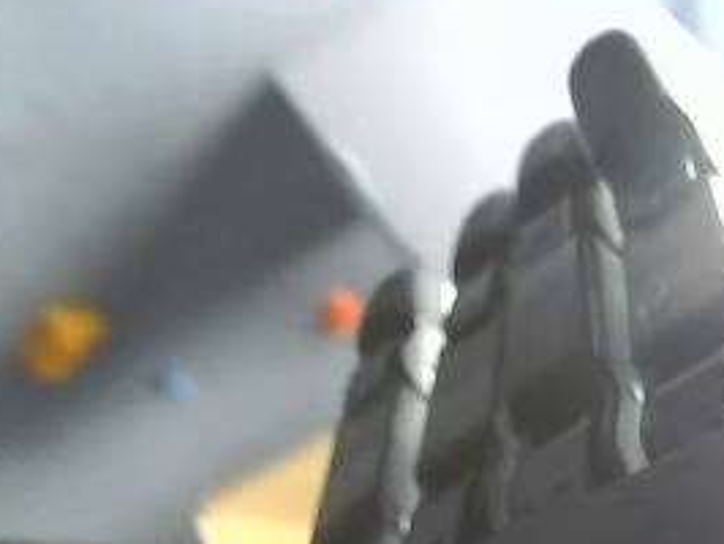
Prompt: which is nearer, point (x=191, y=403) or point (x=80, y=178)
Response: Point (x=80, y=178).

Prompt: which is nearer, point (x=273, y=248) or point (x=406, y=96)
Response: Point (x=406, y=96).

Prompt: which is nearer, point (x=273, y=333) or point (x=25, y=295)
Response: Point (x=25, y=295).

Prompt: distance camera point (x=183, y=420)
No need to be exact.
Response: About 65 cm.

Prompt: Q: distance between point (x=25, y=295) and point (x=406, y=96)? No need to be exact.
Response: About 21 cm.

